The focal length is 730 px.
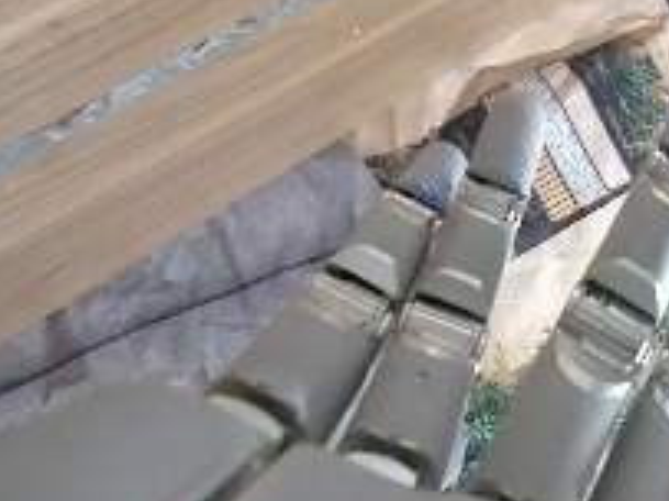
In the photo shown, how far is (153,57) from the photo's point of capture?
34.2 centimetres

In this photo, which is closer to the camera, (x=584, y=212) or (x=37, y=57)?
(x=37, y=57)

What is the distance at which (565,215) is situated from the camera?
2.006ft

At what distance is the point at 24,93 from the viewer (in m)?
0.32

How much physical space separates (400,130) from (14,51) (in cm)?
37.0

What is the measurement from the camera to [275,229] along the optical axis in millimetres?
623

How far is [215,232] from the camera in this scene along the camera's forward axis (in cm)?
62.2

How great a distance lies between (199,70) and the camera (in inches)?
14.85

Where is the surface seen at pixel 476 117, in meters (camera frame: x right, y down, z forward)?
(0.124, -0.105, 0.630)

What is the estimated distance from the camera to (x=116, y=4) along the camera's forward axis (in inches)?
11.61

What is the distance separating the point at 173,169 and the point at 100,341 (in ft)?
0.60

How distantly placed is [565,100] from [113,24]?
43.5cm

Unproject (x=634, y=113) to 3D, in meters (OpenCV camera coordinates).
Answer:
(0.272, -0.118, 0.634)

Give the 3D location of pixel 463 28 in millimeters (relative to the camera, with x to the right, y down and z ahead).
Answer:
(97, -150, 547)

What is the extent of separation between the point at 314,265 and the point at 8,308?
20.3 cm

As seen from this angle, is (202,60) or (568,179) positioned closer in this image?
(202,60)

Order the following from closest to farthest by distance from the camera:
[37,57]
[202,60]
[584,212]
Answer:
[37,57] < [202,60] < [584,212]

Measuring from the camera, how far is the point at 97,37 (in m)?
0.31

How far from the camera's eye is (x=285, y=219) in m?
0.62

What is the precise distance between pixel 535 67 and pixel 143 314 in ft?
1.21

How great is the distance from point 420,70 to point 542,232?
15.7cm

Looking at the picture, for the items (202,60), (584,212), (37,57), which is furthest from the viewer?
(584,212)
